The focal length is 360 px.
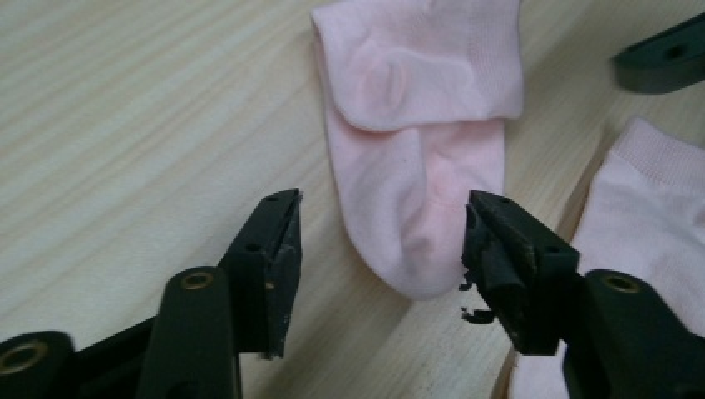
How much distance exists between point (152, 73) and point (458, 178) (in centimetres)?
12.4

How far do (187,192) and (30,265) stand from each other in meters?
0.048

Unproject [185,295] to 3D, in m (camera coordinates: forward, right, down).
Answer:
(0.062, -0.029, 0.016)

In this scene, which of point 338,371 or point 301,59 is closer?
point 338,371

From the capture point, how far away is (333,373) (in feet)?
0.361

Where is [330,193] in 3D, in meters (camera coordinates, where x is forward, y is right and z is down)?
(0.130, -0.008, -0.002)

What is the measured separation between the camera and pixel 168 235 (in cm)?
11.6

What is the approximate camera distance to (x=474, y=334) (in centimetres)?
12.1

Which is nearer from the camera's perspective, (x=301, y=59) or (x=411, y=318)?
(x=411, y=318)

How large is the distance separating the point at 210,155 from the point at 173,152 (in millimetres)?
12

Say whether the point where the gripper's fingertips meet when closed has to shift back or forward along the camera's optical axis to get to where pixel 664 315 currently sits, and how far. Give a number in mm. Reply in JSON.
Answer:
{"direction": "back", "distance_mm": 57}

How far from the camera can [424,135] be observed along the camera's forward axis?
136 millimetres

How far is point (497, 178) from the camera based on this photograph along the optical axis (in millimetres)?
143

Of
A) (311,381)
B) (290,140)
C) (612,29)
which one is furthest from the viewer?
(612,29)

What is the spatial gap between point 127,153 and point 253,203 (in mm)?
47

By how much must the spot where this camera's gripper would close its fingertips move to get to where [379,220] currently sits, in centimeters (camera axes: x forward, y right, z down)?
(0.0, -0.1, -0.1)

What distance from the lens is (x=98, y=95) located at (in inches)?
5.11

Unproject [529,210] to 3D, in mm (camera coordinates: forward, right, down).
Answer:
(141, 69, 4)

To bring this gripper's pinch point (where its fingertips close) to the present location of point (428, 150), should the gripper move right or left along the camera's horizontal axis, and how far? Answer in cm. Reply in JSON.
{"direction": "right", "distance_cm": 2.0}

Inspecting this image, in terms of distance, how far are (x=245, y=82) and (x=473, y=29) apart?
9.0 centimetres

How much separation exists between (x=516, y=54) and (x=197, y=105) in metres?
0.121

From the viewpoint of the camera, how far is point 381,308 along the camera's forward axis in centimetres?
11.9

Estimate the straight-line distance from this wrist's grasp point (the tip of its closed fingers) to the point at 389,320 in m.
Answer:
0.032

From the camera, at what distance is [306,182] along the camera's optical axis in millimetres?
131

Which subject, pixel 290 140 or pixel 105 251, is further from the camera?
pixel 290 140

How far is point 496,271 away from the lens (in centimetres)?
7.7

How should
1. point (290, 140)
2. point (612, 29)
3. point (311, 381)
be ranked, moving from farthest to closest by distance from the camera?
point (612, 29) > point (290, 140) > point (311, 381)
